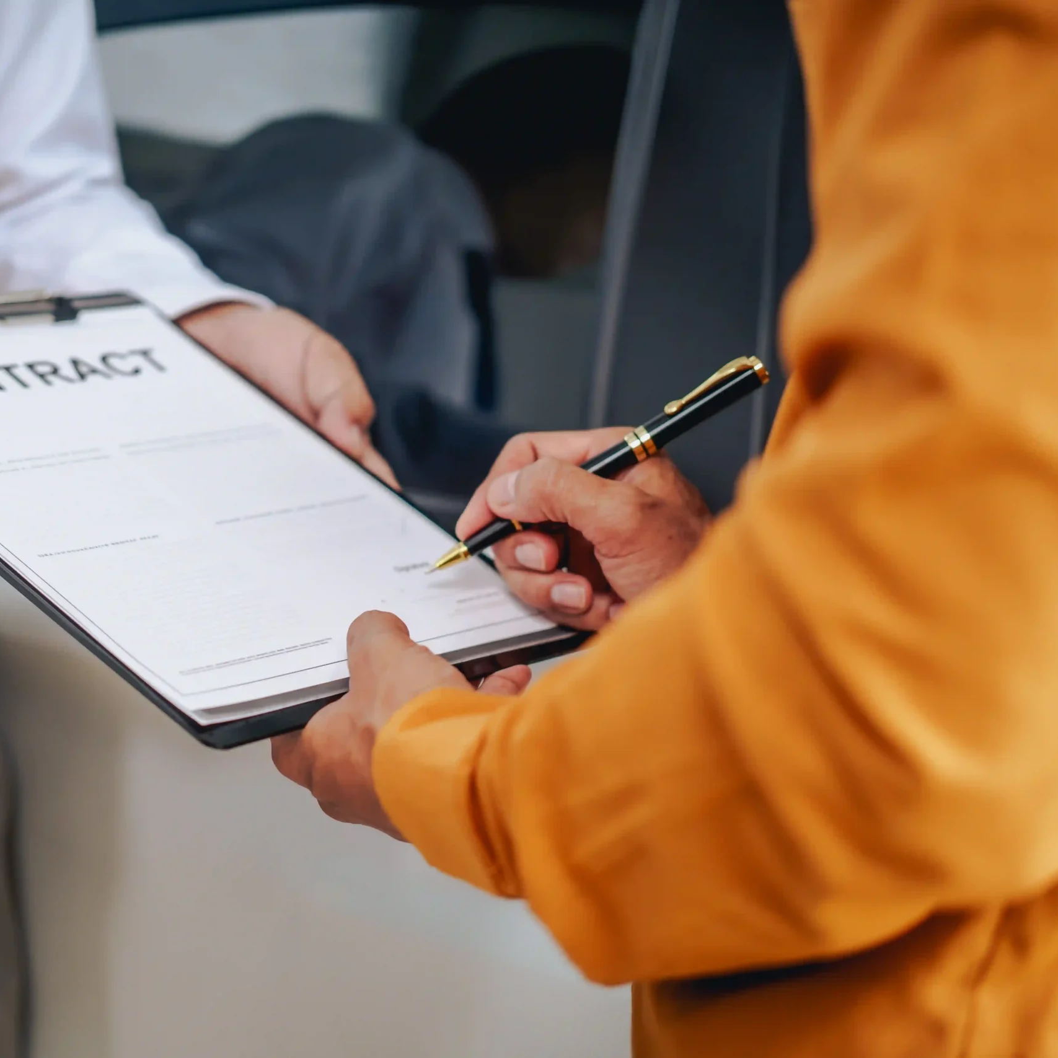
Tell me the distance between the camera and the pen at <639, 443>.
554 millimeters
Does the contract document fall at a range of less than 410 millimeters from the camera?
no
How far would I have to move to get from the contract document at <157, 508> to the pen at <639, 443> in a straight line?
188 millimeters
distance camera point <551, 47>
708 millimeters
